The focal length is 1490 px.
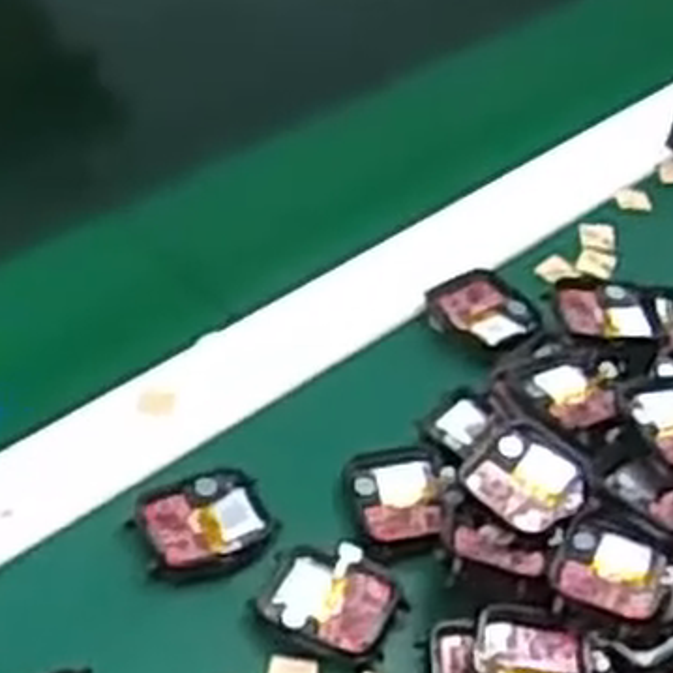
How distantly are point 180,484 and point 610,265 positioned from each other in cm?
22.4

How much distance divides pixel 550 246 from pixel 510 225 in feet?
0.065

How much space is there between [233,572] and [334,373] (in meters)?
0.102

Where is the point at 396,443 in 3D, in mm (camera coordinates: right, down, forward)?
(22, 40, 556)

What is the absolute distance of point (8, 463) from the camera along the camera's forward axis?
0.546m

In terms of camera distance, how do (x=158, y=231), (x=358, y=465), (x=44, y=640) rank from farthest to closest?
(x=158, y=231)
(x=358, y=465)
(x=44, y=640)

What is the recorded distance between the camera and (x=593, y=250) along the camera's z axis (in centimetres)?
65.8

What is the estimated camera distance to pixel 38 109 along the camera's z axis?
4.597ft

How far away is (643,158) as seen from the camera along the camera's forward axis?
2.317 feet

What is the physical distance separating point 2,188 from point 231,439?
91.7 centimetres

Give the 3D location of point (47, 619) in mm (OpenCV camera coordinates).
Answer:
(-94, 92, 497)

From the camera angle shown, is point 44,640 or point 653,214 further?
point 653,214

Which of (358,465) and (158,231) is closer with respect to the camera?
(358,465)

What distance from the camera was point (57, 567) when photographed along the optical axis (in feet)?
1.675

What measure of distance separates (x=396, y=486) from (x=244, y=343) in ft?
0.309

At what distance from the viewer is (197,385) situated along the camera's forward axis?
0.577m

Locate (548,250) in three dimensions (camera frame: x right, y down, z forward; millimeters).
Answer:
(94, -38, 657)

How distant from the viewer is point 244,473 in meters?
0.539

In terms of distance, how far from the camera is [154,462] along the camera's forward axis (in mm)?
545

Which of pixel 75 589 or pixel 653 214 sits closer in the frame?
pixel 75 589

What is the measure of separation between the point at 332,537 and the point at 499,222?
0.648ft

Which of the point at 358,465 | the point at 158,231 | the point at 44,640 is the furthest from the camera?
the point at 158,231

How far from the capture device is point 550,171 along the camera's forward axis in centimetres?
69.8
